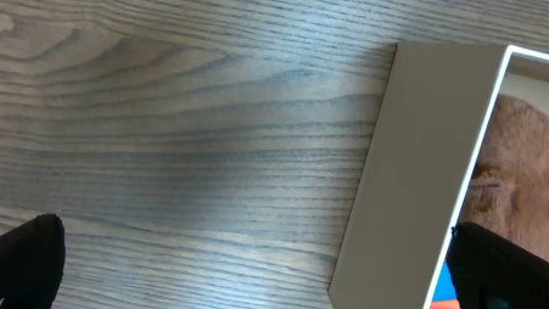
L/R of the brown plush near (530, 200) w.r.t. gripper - Right.
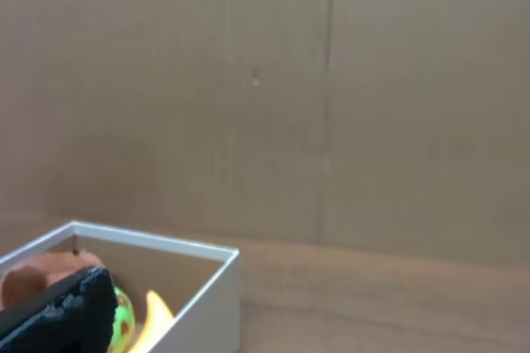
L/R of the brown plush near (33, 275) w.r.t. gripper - Left.
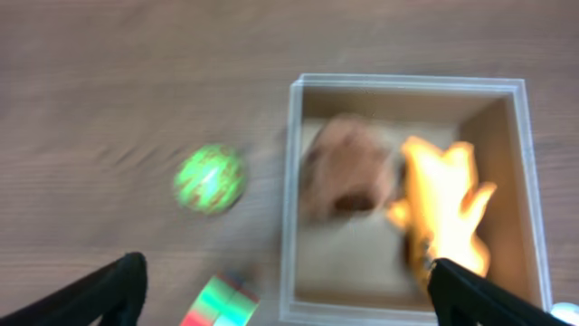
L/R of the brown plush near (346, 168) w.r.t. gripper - Right.
